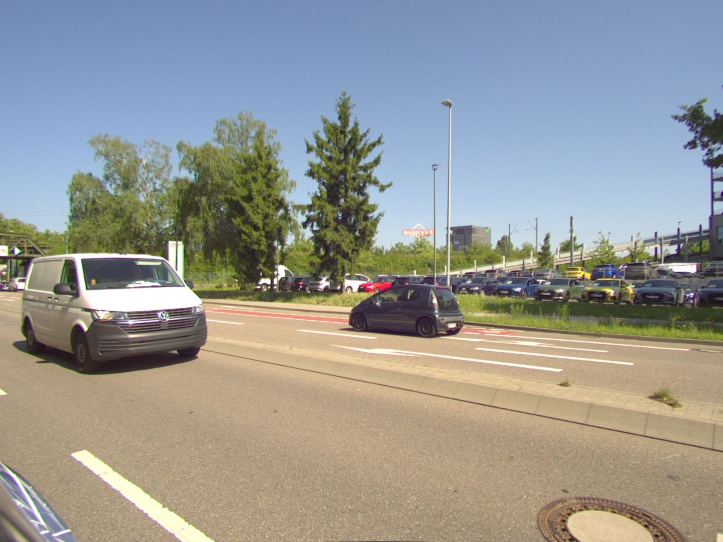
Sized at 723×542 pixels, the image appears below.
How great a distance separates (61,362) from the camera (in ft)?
26.3

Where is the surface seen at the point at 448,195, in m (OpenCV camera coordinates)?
(4.31, -3.62, 22.11)

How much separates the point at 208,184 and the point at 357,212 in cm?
1598

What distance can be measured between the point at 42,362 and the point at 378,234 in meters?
23.9

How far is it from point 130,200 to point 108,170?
7145mm

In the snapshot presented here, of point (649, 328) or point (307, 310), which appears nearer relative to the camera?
point (649, 328)

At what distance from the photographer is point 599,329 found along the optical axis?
44.0 feet

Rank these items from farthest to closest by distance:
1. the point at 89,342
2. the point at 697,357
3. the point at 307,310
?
the point at 307,310, the point at 697,357, the point at 89,342

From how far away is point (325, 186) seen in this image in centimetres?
2978

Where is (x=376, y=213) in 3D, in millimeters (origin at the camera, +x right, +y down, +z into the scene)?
(967, -3596, 28875)

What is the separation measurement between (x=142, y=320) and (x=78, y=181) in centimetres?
5174

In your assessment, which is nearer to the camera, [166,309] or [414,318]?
[166,309]

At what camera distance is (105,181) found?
58262mm

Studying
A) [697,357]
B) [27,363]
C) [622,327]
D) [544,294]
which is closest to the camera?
[27,363]

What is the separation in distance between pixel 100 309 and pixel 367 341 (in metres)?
5.72

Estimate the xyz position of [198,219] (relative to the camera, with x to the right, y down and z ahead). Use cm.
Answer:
(-1311, -403, 3705)

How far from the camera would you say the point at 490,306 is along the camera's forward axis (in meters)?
12.1

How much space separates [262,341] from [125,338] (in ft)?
10.8

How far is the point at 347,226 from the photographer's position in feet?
96.0

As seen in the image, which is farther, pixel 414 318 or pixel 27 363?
pixel 414 318

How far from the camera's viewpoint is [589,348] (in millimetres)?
10135

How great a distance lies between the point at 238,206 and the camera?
34.5 m

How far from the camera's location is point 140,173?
177 feet
